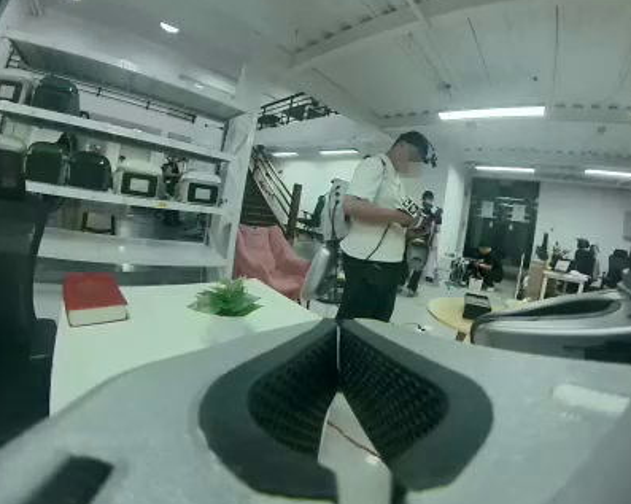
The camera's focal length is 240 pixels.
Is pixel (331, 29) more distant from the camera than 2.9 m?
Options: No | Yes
No
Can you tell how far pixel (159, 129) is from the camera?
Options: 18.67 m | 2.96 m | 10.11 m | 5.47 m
5.47 m
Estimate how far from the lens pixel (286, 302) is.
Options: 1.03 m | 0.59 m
1.03 m
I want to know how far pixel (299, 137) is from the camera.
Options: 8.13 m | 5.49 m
5.49 m
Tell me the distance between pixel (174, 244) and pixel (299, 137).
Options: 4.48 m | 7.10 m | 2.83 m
4.48 m
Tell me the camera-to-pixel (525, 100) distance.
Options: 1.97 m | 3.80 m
1.97 m
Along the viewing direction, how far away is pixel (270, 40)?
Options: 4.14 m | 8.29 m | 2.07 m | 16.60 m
2.07 m
